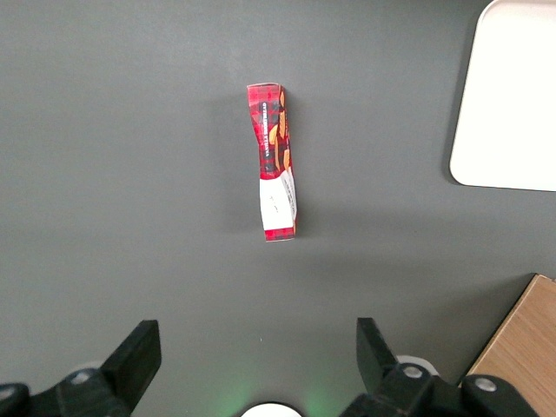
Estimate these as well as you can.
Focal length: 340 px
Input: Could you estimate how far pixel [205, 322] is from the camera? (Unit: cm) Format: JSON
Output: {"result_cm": 63.6}
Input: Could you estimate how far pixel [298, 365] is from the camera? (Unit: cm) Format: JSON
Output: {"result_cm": 65.0}
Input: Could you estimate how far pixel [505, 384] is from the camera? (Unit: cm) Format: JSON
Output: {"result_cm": 9.4}
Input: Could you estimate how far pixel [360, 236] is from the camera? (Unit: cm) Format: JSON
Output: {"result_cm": 57.7}
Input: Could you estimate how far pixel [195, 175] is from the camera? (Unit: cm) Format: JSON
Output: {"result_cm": 56.4}
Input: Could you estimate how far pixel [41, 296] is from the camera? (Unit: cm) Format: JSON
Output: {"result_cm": 64.0}
